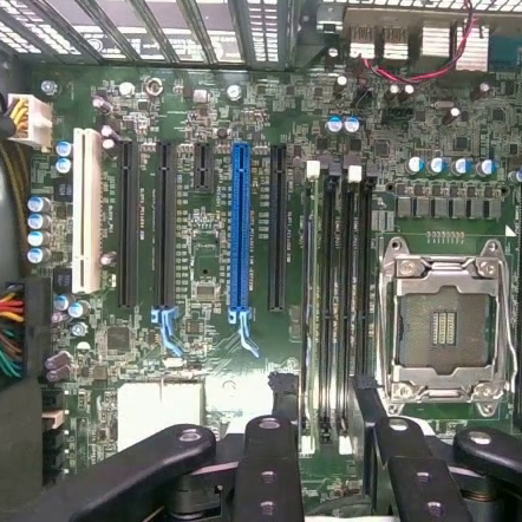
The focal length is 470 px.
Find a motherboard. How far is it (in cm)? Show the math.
Position in the image: (256, 239)
Opposite edges: (312, 72), (321, 499)
Span in pixels = sqrt((321 - 312)^2 + (499 - 72)^2) = 427 px
Physical span ≈ 24.4 cm
Depth = focal length * physical span / span in pixels = 470 * 24.4 / 427 = 26.9 cm
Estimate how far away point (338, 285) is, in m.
0.26
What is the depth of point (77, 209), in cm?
24.1
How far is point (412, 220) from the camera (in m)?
0.27
